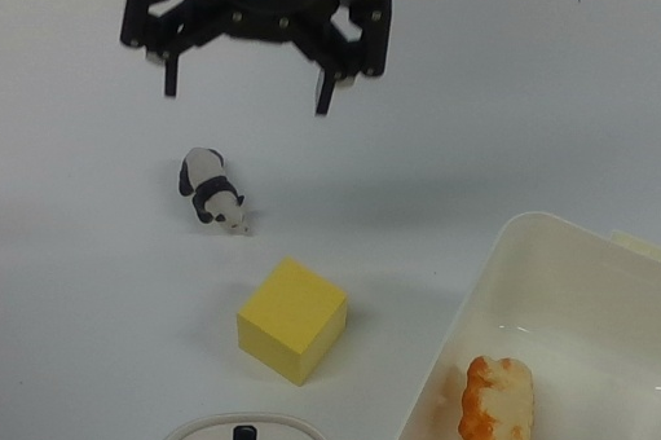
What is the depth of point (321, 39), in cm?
65.6
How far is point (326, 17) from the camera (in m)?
0.63
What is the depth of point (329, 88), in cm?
69.0
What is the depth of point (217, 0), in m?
0.62
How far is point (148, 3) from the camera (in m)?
0.62
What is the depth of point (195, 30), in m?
0.64
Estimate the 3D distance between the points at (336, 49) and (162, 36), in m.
0.10
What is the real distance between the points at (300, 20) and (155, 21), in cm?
8.7
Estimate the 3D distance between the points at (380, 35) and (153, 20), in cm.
13.1
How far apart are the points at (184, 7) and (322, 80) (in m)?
0.09
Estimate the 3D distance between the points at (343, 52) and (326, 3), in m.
0.05
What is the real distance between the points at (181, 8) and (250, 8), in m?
0.08
